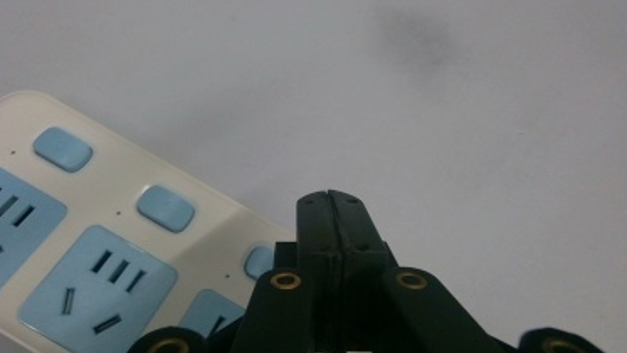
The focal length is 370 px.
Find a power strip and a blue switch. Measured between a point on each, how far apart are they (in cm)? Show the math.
Power strip: at (98, 251), depth ≈ 11.6 cm
Blue switch: at (61, 148), depth ≈ 12.5 cm
Gap across the image ≈ 3.9 cm
Depth gap = 12.5 - 11.6 = 0.9 cm
Straight-line distance = √(gap across the image² + depth gap²) = √(3.9² + 0.9²) = 4.0 cm
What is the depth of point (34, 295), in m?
0.107
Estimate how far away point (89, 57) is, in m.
0.178
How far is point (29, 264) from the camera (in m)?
0.110
